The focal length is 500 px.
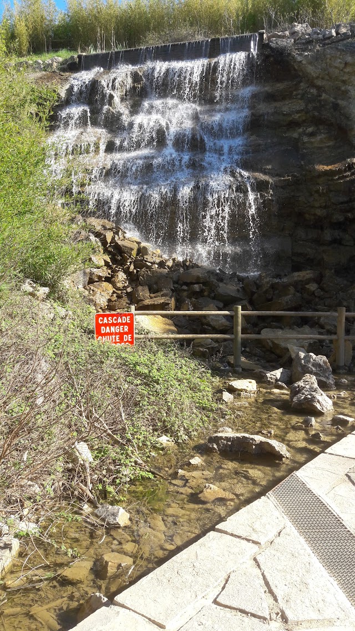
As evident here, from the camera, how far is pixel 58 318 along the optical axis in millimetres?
5270

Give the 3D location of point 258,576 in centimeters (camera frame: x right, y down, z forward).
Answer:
(40, 128, 244)

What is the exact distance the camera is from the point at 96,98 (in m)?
17.4

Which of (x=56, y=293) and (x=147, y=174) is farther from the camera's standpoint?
(x=147, y=174)

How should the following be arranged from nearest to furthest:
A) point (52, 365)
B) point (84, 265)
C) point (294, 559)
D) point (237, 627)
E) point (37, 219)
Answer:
point (237, 627), point (294, 559), point (52, 365), point (37, 219), point (84, 265)

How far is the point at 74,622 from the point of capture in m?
2.32

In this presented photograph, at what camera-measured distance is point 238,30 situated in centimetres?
2236

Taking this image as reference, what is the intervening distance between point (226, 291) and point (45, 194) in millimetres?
3923

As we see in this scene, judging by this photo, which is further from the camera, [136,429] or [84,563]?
[136,429]

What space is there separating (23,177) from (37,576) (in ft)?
16.5

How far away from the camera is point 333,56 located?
1445cm

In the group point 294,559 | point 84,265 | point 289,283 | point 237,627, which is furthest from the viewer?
point 289,283

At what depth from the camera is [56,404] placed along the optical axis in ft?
10.3

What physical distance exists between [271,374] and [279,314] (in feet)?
3.55

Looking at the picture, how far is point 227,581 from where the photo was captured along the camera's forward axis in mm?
2396

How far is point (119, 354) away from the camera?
16.0 ft

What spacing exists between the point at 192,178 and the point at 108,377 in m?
11.1

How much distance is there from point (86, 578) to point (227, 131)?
15.2m

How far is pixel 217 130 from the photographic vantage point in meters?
15.8

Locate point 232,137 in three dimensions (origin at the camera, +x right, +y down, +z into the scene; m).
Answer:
(1.73, -5.63, 15.71)

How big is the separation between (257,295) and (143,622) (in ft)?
27.9

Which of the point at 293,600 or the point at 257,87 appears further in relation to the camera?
the point at 257,87

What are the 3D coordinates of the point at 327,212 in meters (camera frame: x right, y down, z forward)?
(4.17, -2.86, 13.80)
